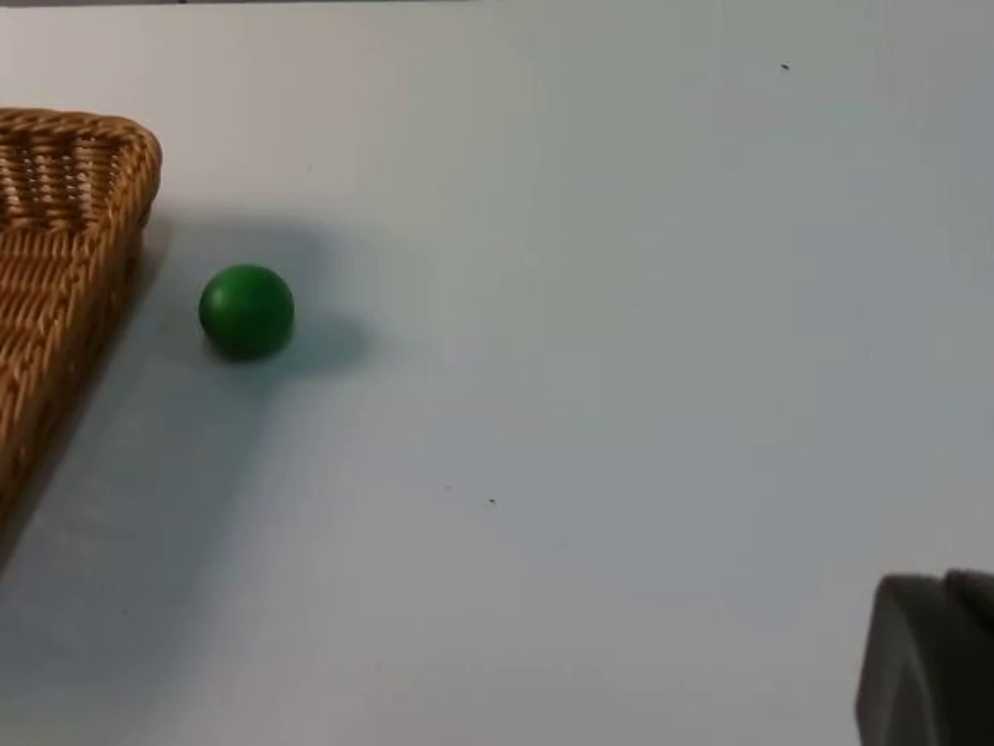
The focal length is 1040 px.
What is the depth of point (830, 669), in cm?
39.1
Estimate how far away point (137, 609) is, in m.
0.42
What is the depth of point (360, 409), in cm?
48.4
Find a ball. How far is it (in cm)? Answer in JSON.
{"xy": [248, 310], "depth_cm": 48.0}
